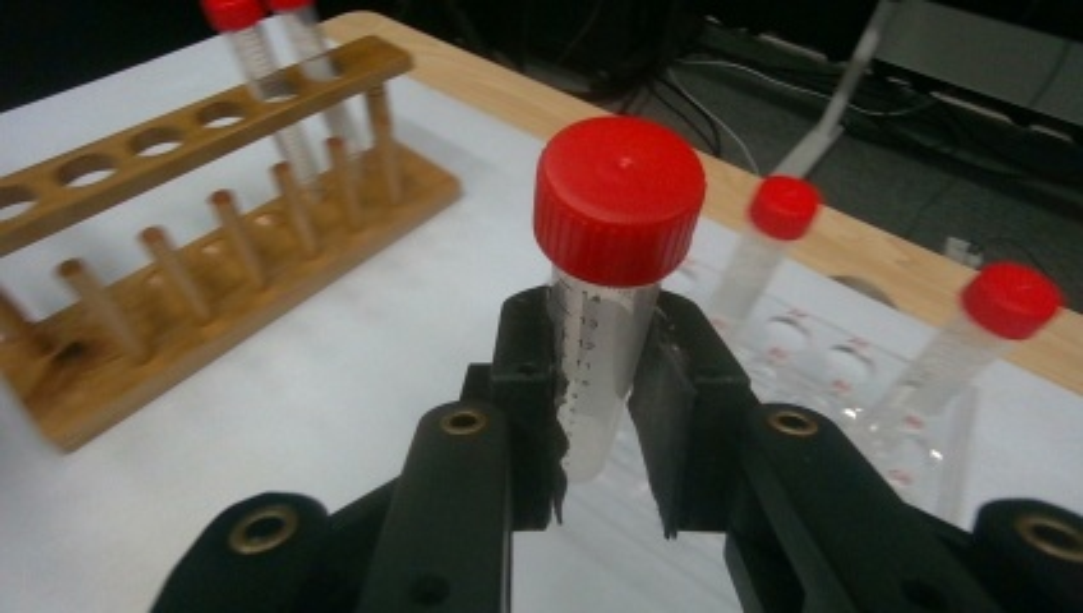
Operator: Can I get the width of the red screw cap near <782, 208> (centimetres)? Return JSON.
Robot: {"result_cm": 1.8}
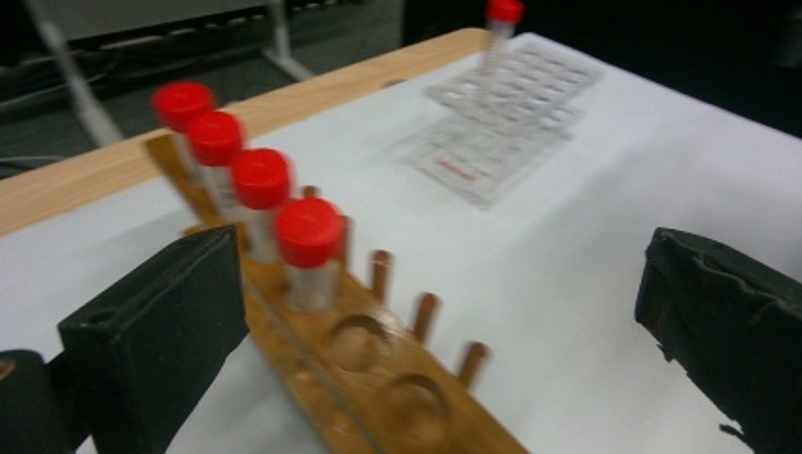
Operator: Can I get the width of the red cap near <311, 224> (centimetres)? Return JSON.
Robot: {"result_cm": 1.9}
